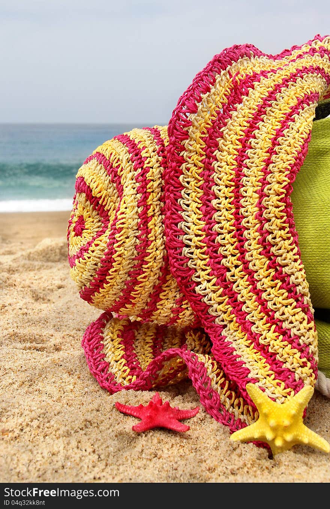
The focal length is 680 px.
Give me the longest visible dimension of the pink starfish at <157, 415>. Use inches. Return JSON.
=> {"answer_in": 2.8}
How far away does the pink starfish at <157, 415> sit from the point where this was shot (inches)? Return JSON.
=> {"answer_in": 23.2}
